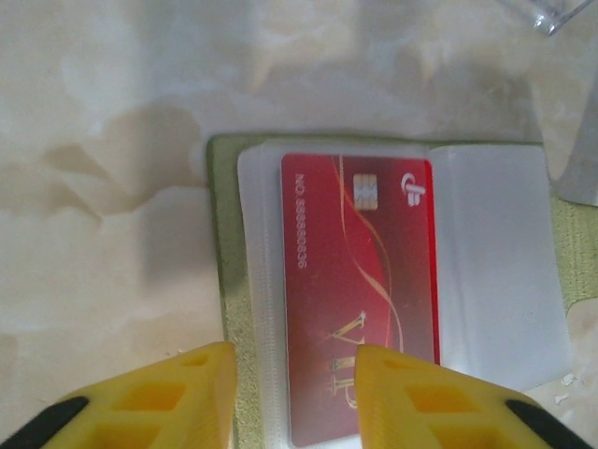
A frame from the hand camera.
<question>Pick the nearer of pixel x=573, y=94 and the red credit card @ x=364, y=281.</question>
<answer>The red credit card @ x=364, y=281 is in front.</answer>
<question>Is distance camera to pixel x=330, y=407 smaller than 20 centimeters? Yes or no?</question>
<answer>Yes.</answer>
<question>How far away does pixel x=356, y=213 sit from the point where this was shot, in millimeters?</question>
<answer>I'd say 114 millimeters.</answer>
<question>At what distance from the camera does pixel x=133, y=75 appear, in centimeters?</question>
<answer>The depth is 10.0 centimeters.</answer>
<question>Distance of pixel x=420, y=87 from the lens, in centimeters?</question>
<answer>Somewhere near 14.3 centimeters.</answer>
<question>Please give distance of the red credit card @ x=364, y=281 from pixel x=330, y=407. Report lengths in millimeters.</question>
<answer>~39 millimeters</answer>
